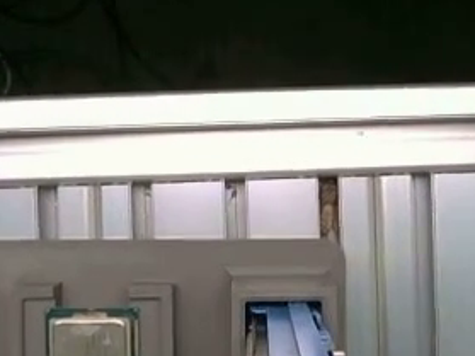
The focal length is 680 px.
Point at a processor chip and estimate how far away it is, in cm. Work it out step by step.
Pixel: (89, 343)
Edge pixels: (48, 355), (137, 355)
Size in pixels = 137 - 48 = 89 px
Actual size ≈ 3.5 cm
Depth = focal length * actual size / size in pixels = 680 * 3.5 / 89 = 26.7 cm
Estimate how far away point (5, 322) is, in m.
0.27
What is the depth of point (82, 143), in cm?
28.8
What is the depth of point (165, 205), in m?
0.29
